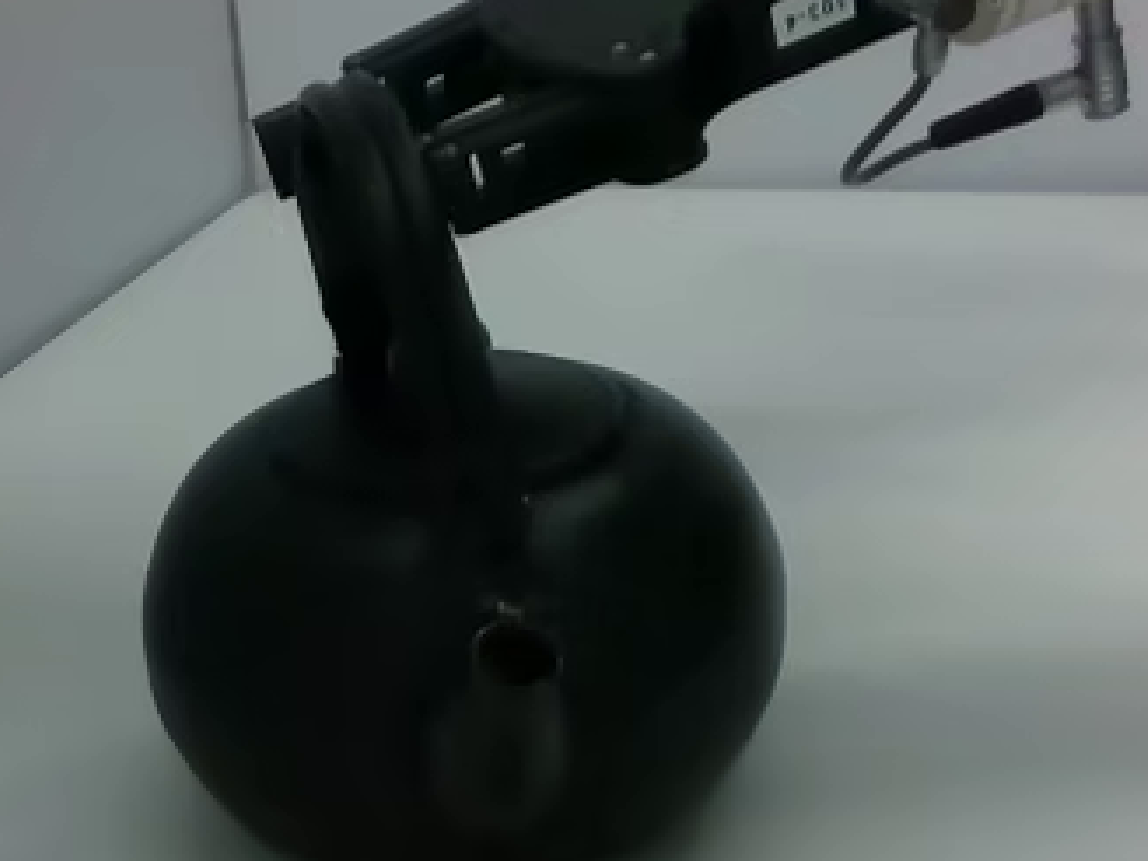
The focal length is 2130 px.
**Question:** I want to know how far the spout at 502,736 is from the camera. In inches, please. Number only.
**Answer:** 14.8

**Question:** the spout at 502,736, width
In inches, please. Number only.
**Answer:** 0.9

